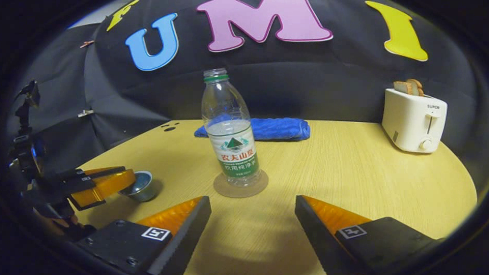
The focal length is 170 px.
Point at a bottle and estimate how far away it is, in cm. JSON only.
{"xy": [226, 117], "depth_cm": 20.0}
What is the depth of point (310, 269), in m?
0.126
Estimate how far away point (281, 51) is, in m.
0.418
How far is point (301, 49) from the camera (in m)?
0.395
